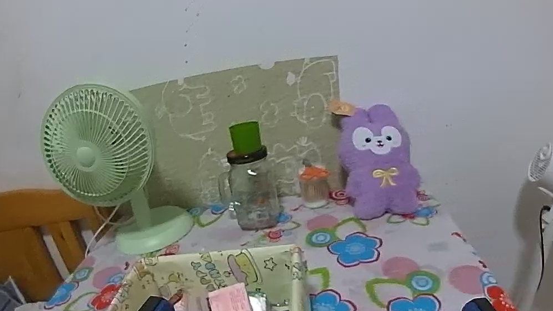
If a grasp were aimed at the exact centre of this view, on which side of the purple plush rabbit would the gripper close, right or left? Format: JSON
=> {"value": "left"}
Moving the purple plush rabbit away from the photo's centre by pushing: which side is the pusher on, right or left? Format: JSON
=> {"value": "left"}
